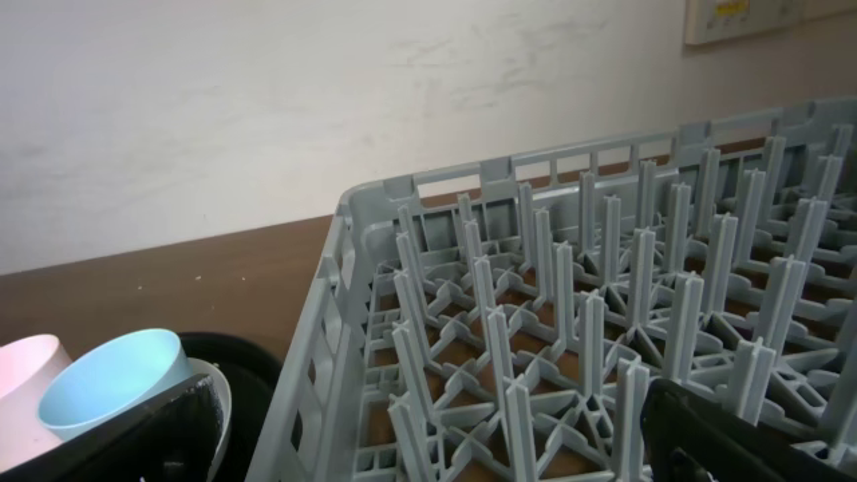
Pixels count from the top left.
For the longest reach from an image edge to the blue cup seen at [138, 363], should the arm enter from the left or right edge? right
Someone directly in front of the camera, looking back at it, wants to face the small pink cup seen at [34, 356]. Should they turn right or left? right
